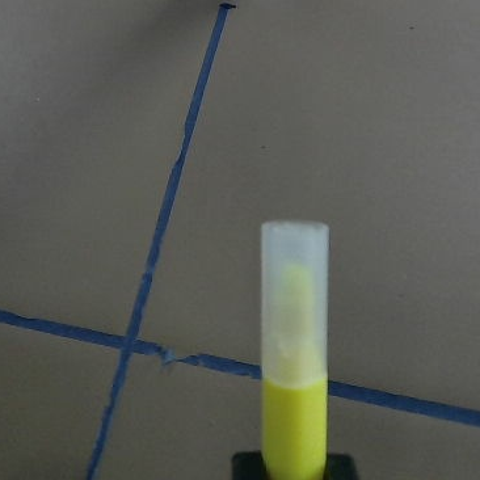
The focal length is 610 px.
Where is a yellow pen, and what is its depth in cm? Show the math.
Pixel: (295, 245)
Edges: (263, 351), (326, 351)
Span in pixels = 326 − 263 = 63 px
True span ≈ 1.4 cm
Depth = focal length × true span / span in pixels = 610 × 1.4 / 63 = 13.6 cm
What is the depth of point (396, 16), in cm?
56.4
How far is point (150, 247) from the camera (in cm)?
51.5
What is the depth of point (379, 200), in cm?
48.9
